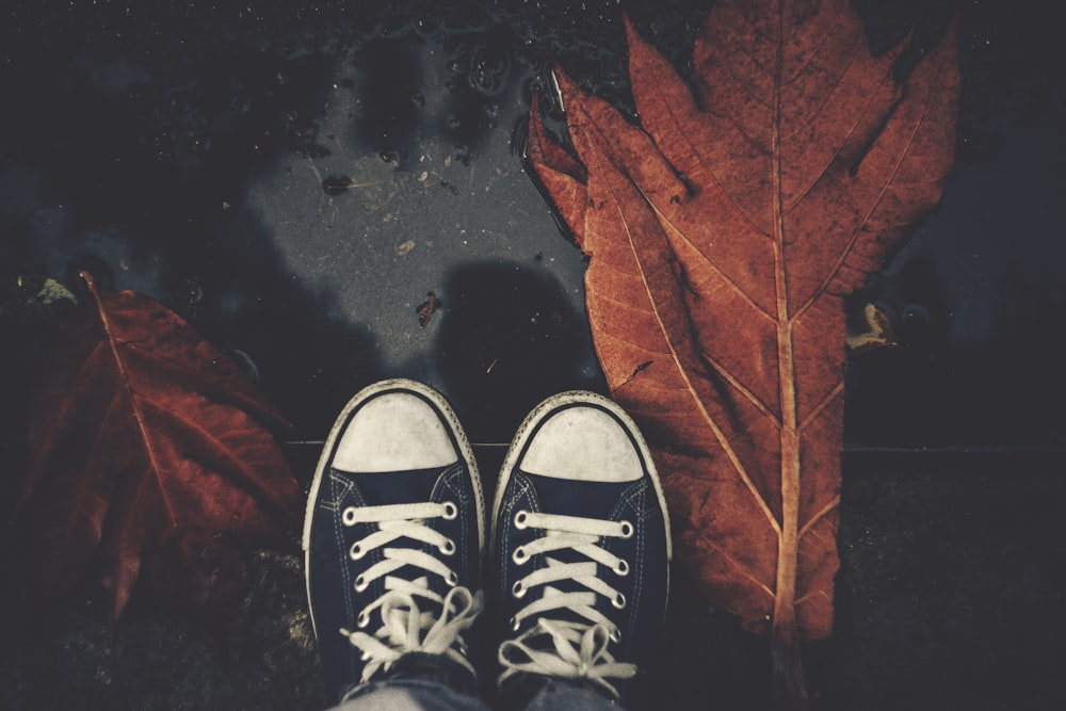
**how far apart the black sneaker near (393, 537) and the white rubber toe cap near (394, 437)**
2.4 in.

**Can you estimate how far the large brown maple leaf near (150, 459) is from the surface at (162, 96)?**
8.5 in.

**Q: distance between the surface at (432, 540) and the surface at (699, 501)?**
6.3 in.

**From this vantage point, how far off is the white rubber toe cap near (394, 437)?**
15.2 in.

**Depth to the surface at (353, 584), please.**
15.2 in.

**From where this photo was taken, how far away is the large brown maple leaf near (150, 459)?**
13.5 in.

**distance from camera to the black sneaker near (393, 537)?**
15.2 in.

